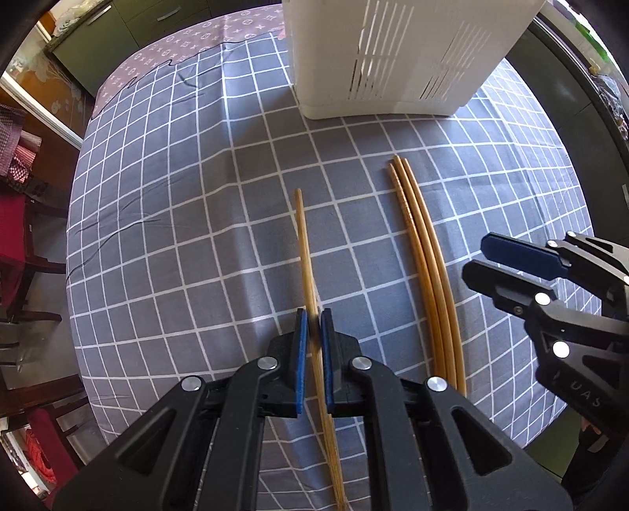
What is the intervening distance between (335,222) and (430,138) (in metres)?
0.102

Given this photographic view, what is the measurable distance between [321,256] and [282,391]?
8.2cm

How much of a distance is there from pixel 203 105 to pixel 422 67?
6.40 inches

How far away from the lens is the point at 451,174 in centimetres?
14.6

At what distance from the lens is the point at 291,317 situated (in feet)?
0.435

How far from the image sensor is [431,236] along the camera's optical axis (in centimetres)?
13.8

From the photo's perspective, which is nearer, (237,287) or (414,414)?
(414,414)

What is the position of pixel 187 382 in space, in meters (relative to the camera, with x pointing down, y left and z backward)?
(0.041, 0.041, -0.065)

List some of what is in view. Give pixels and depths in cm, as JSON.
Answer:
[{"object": "single chopstick", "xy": [305, 252], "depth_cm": 13.3}, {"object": "desk", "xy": [177, 244], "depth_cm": 13.7}]

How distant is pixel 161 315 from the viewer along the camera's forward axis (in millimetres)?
131

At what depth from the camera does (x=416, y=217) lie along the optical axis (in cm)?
13.8

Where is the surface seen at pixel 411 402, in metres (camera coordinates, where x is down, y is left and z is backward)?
(0.048, -0.033, -0.065)

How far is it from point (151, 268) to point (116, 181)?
9.0 cm

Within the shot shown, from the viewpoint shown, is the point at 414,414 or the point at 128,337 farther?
the point at 128,337

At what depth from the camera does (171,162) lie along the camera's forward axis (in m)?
0.146

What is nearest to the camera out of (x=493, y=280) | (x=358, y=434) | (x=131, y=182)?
(x=493, y=280)

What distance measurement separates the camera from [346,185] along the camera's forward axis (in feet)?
0.470

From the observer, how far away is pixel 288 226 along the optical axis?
0.139 meters
